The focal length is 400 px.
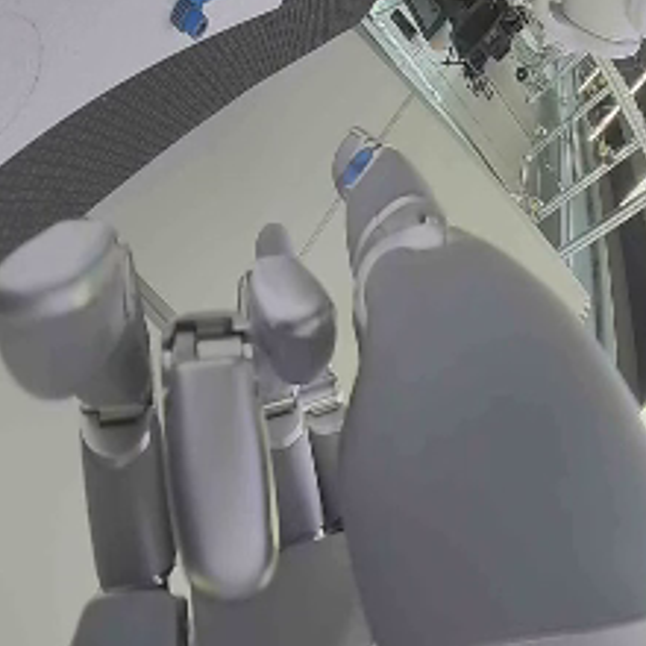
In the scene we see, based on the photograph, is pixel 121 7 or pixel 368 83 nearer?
pixel 121 7

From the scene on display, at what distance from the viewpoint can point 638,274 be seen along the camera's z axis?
198.6 cm

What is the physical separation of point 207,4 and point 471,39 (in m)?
1.627

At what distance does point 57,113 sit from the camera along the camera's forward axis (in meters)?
0.203

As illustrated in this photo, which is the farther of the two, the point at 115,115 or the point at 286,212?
the point at 286,212

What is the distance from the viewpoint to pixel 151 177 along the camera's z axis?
873 mm

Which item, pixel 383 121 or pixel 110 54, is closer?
pixel 110 54

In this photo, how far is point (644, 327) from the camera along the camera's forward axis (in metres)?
1.839

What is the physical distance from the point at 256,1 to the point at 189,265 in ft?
2.056

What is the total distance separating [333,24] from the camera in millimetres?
590

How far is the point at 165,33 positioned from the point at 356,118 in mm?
849

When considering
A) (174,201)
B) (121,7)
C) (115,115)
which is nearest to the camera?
(121,7)

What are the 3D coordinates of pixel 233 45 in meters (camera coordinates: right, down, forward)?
(-0.097, -0.218, 0.357)

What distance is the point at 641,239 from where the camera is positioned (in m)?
2.034

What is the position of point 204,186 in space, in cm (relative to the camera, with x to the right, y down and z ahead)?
(-28.7, -25.3, 90.8)

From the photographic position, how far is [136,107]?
286mm

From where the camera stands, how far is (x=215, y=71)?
370 mm

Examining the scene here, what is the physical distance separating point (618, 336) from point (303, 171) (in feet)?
6.679

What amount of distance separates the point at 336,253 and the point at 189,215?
360 millimetres

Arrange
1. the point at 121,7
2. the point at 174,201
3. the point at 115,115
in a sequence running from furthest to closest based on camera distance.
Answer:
the point at 174,201
the point at 115,115
the point at 121,7

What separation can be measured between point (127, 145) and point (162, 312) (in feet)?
1.899

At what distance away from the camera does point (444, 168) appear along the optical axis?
1.091 meters

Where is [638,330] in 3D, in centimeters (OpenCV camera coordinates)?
(187.0, 6.3, 187.6)
